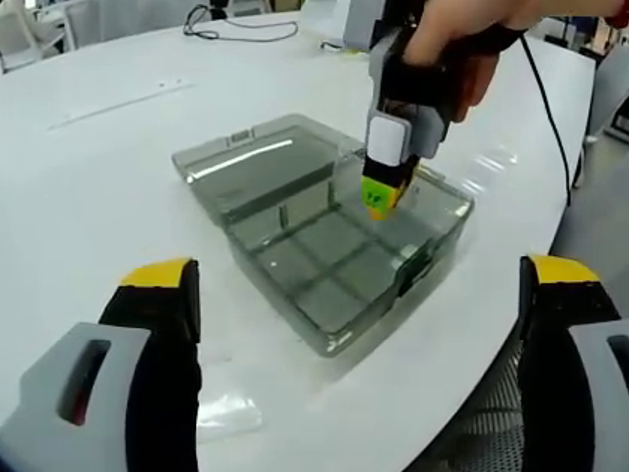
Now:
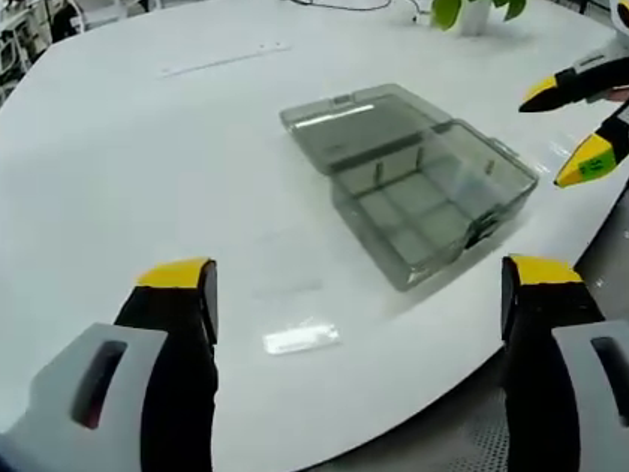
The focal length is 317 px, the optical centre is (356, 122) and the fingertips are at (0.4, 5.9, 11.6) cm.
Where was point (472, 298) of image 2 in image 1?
[414, 356]
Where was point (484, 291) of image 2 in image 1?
[429, 344]
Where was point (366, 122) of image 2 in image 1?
[269, 159]
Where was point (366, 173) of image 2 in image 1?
[268, 219]
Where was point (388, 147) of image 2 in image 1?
[294, 186]
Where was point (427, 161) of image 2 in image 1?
[341, 196]
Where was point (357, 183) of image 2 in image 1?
[256, 235]
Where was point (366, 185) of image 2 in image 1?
[269, 234]
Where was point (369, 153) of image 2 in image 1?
[272, 195]
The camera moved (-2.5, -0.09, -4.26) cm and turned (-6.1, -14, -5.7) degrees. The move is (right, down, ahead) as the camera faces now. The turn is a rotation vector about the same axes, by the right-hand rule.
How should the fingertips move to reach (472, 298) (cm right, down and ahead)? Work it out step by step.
Same point in image 1: (414, 356)
Lens distortion: too large to triangulate
Depth: about 20.9 cm
Right of the camera: about 9.1 cm
Down from the camera: about 13.9 cm
Offset = (right, down, depth) - fingertips = (9.1, 13.9, 20.9) - (0.4, 5.9, 11.6) = (8.7, 8.0, 9.3) cm
If I closed now, would that point be between the fingertips? no
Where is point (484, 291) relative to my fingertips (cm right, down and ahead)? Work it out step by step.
Same point in image 1: (429, 344)
Lens distortion: too large to triangulate
Depth: about 21.3 cm
Right of the camera: about 10.3 cm
Down from the camera: about 13.5 cm
Offset = (right, down, depth) - fingertips = (10.3, 13.5, 21.3) - (0.4, 5.9, 11.6) = (9.9, 7.6, 9.7) cm
If I closed now, would that point be between the fingertips? no
